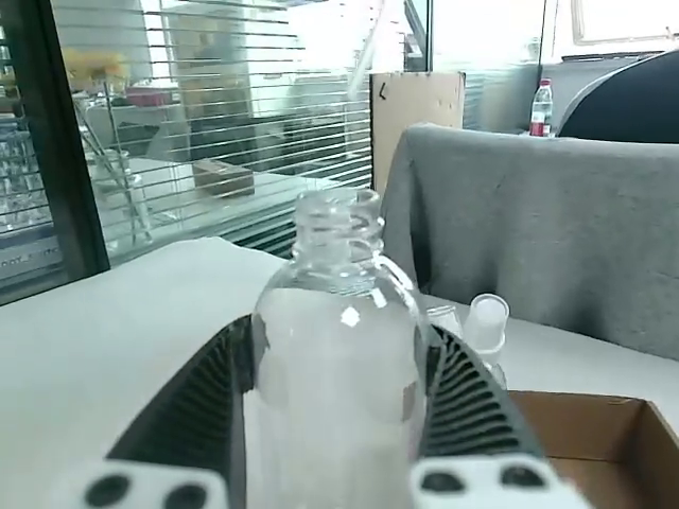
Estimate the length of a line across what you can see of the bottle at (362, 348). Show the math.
Actual size ≈ 4.3 cm
Edge pixels: (255, 348), (425, 348)
Apparent size = 425 - 255 = 170 px
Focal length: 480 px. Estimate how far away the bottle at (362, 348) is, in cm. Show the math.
Depth = focal length · actual size / apparent size = 480 · 4.3 / 170 = 12.1 cm
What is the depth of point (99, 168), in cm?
76.7
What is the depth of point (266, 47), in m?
0.96
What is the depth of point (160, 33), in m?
0.80
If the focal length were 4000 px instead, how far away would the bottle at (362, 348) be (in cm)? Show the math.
Depth = focal length · actual size / apparent size = 4000 · 4.3 / 170 = 101.2 cm
